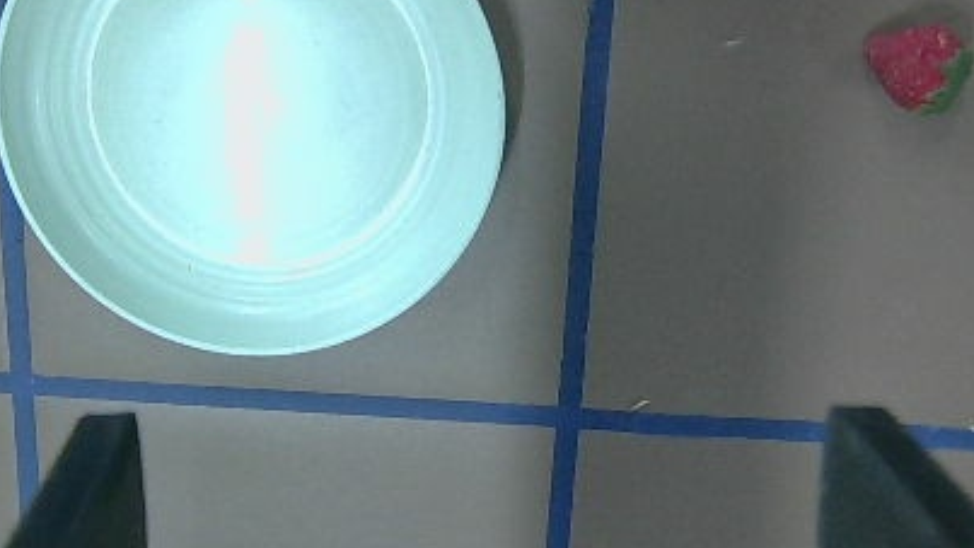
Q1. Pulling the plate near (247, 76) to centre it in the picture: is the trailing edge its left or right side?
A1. Left

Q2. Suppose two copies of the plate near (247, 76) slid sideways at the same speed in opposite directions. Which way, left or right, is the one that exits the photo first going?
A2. Left

